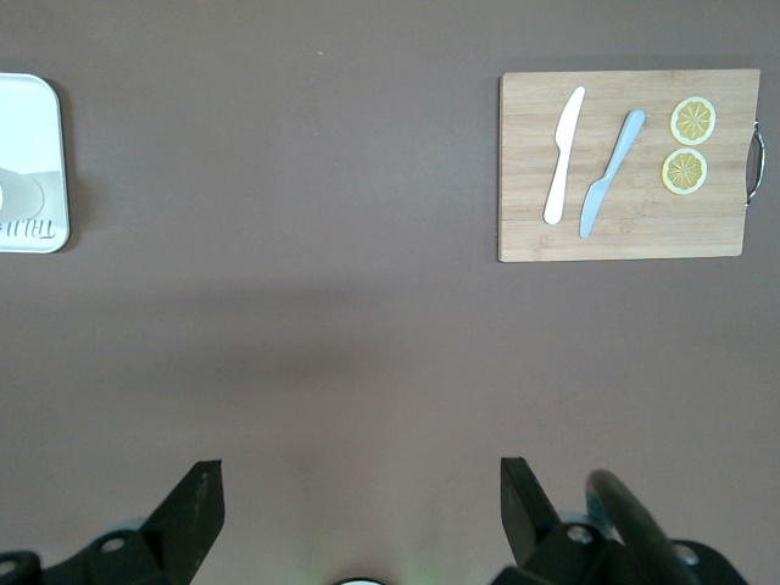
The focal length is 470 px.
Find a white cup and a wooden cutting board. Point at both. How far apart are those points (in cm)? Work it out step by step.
White cup: pixel (20, 191), depth ≈ 60.2 cm
Wooden cutting board: pixel (642, 222), depth ≈ 62.6 cm
Offset across the image ≈ 81.5 cm
Depth offset = 62.6 - 60.2 = 2.4 cm
Total distance = √(offset across the image² + depth offset²) = √(81.5² + 2.4²) = 81.5 cm
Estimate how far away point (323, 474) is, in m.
0.680
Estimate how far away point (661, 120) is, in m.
0.606
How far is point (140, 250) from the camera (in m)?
0.624
